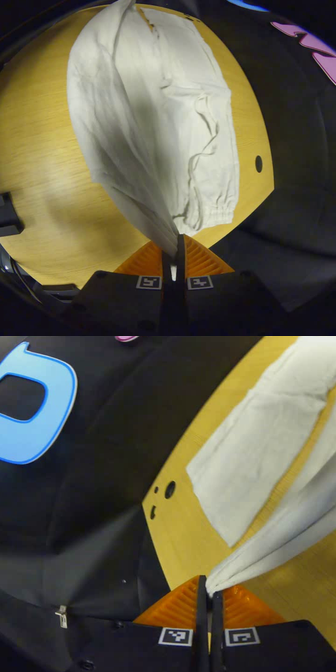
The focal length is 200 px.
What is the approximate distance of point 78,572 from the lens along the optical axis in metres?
0.544

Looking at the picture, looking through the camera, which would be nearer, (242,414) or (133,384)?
(242,414)

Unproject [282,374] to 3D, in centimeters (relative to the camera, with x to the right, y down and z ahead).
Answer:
(21.2, -29.8, 25.4)

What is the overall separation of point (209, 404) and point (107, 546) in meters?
0.595

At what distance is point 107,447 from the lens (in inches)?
18.94

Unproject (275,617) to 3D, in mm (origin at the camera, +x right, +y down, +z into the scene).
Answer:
(50, 69, 72)

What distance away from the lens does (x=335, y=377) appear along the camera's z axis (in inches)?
6.00

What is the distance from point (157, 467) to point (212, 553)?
14.86 inches

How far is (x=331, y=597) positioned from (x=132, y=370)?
23.71 inches

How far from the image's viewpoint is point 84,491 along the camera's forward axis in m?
0.527

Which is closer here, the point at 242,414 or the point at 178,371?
the point at 242,414

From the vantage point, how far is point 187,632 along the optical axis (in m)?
0.069

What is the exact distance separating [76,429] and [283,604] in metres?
0.558

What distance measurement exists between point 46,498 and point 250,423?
0.549 metres

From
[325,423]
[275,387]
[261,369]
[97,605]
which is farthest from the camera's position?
[97,605]

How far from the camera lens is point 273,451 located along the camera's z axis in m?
0.257

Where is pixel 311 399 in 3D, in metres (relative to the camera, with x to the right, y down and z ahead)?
(0.218, -0.190, 0.202)

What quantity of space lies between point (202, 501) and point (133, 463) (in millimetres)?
277

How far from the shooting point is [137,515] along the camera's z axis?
2.157 feet

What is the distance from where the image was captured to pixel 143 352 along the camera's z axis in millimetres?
334

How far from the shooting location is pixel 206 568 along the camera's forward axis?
321 millimetres

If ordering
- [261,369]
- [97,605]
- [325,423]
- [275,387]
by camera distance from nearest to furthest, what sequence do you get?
[325,423] → [275,387] → [261,369] → [97,605]

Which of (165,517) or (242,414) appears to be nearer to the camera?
(242,414)
